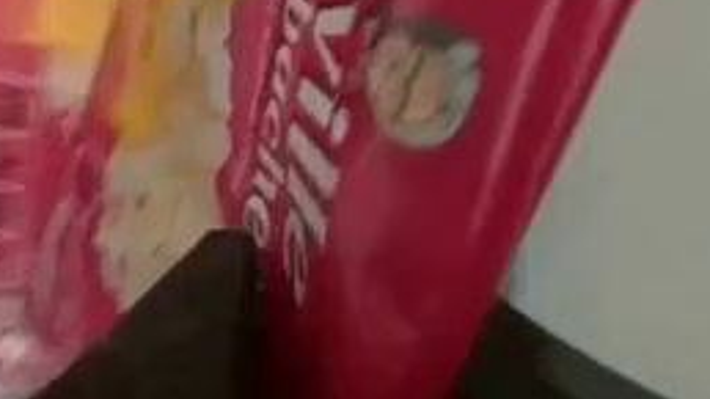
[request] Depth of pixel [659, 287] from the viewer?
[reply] 12.2 inches
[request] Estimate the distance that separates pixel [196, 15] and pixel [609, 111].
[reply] 8.5 inches
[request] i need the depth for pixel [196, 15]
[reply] 4.6 inches
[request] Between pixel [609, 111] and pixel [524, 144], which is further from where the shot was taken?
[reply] pixel [609, 111]
